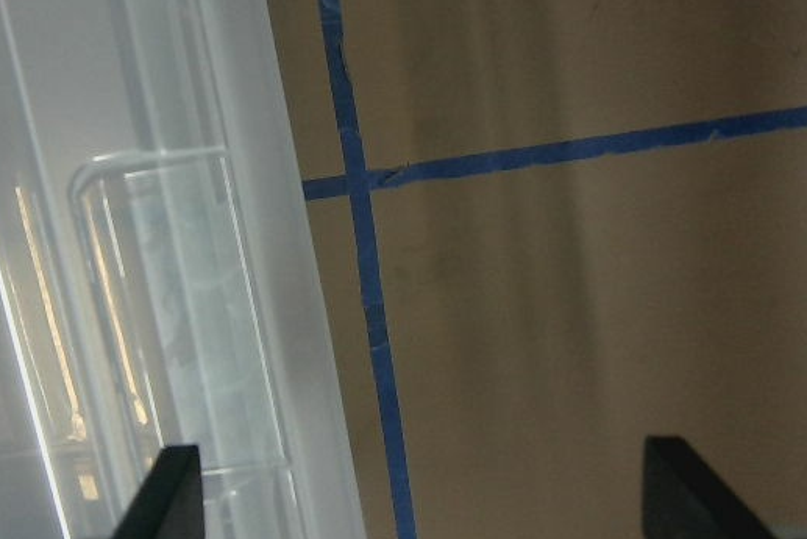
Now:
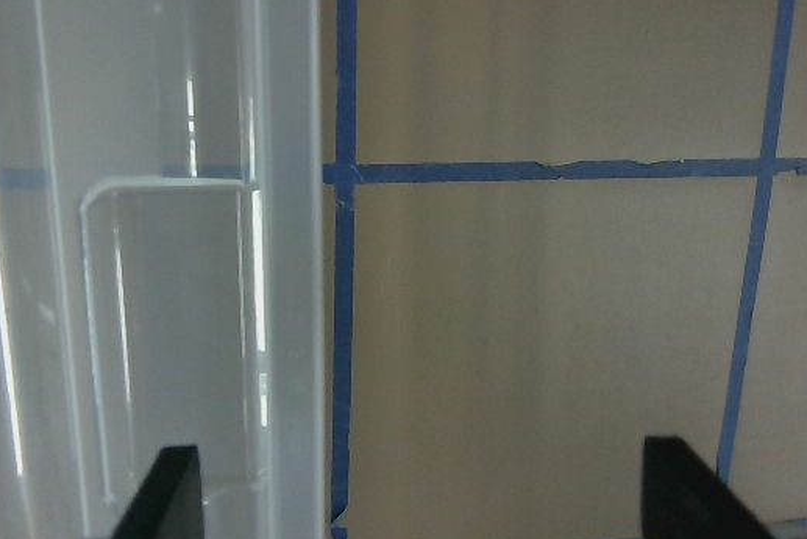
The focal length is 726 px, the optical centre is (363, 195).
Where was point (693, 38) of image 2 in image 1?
out of view
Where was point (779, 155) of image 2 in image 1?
out of view
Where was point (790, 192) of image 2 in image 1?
out of view
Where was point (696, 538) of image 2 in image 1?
on the gripper
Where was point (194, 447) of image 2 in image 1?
on the gripper
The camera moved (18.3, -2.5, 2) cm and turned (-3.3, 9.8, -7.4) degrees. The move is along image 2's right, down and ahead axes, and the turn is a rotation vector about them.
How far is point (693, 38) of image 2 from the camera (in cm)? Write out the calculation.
In image 1: out of view, so can't triangulate
Depth by eye ≈ 37.9 cm
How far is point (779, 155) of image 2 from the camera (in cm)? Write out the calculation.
In image 1: out of view, so can't triangulate
Depth by eye ≈ 40.4 cm
